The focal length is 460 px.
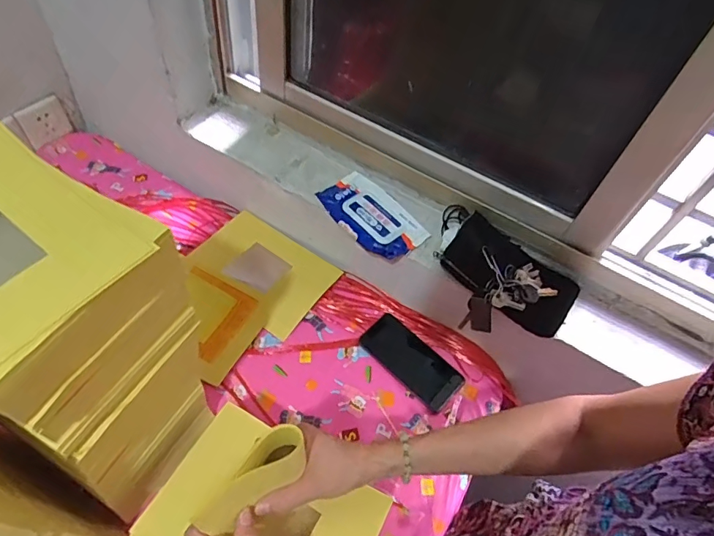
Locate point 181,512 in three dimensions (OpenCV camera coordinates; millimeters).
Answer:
(-200, 279, 527)

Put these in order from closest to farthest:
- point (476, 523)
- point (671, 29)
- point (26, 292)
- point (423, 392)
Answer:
point (26, 292) < point (476, 523) < point (671, 29) < point (423, 392)

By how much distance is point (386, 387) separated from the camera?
70.8cm

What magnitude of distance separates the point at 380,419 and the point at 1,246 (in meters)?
0.509

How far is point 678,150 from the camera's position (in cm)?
50.6

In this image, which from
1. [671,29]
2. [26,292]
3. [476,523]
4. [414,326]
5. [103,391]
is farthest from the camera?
[414,326]

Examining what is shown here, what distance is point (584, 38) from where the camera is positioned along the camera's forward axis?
601mm

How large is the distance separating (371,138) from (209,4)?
1.118 feet

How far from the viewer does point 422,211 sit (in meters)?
0.734

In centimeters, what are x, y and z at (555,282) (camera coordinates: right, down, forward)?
(28.5, 2.0, 66.3)

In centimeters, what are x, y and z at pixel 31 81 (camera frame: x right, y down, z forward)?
(-62.3, -35.6, 88.4)

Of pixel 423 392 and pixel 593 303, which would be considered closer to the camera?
pixel 593 303

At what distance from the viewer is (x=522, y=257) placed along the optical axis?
689mm

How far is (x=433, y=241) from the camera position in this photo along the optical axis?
0.708 metres

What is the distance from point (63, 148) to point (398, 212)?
0.705 meters

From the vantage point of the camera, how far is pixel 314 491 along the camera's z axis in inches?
17.53

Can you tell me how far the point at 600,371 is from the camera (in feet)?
2.073

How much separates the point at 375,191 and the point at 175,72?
0.416m

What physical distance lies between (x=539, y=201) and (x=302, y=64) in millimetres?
439

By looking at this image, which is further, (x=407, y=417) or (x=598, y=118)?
(x=598, y=118)

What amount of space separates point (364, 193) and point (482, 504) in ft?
1.521

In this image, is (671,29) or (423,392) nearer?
(671,29)

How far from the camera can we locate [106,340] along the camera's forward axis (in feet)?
1.223
